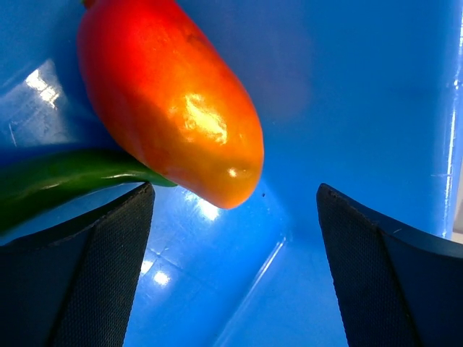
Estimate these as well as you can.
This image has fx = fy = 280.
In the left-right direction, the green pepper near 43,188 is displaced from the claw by 8 centimetres to the left.
